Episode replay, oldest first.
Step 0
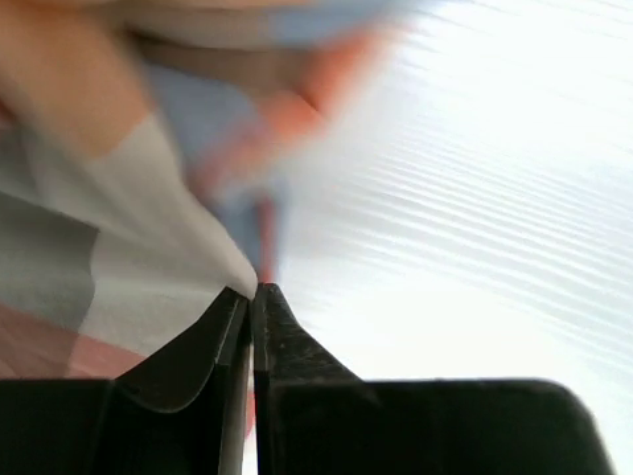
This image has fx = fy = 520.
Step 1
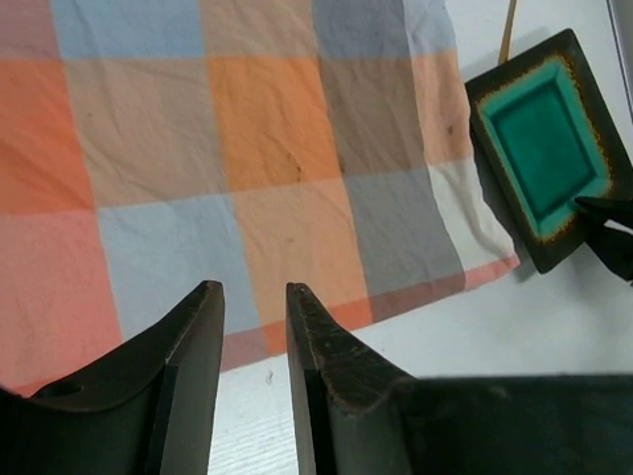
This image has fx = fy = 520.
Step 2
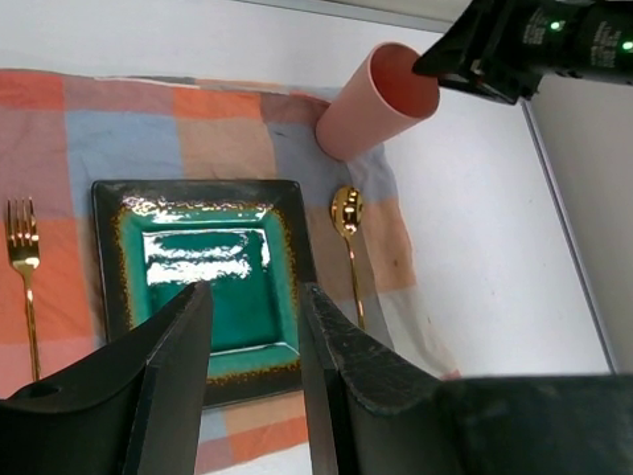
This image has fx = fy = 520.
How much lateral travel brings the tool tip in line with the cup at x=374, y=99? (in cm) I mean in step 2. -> 10.5cm right
